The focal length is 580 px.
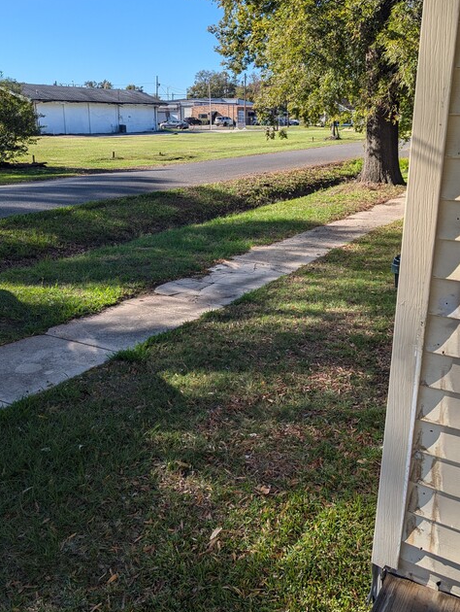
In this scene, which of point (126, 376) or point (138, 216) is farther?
point (138, 216)

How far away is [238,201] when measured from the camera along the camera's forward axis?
12.3m

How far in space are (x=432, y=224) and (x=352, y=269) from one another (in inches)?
206

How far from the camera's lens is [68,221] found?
9247 mm

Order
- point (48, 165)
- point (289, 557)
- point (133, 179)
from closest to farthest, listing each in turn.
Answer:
point (289, 557) < point (133, 179) < point (48, 165)

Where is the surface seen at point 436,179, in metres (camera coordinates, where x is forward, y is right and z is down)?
(1.64, 0.60, -0.37)

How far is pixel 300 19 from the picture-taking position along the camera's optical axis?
10731mm

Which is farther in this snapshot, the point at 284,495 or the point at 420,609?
the point at 284,495

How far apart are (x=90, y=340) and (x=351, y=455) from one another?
2.51 metres

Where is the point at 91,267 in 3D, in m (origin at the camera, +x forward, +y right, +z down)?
(6.98, -1.66, -0.46)

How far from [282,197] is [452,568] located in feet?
40.0

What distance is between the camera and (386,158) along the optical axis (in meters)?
13.8

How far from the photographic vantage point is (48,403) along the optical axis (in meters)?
3.66

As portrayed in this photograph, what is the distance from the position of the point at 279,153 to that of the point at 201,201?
57.5 feet

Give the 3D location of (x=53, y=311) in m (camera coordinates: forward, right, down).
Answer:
(5.38, -1.62, 0.05)

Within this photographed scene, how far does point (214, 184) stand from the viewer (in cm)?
1369

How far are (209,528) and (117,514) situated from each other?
43cm

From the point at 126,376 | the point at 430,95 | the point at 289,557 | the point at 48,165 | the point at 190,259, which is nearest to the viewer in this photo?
the point at 430,95

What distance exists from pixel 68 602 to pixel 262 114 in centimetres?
1356

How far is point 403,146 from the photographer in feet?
78.4

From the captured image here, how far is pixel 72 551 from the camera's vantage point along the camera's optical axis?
2.48 meters

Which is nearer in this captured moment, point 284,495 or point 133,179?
point 284,495

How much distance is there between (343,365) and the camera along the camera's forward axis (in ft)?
13.8
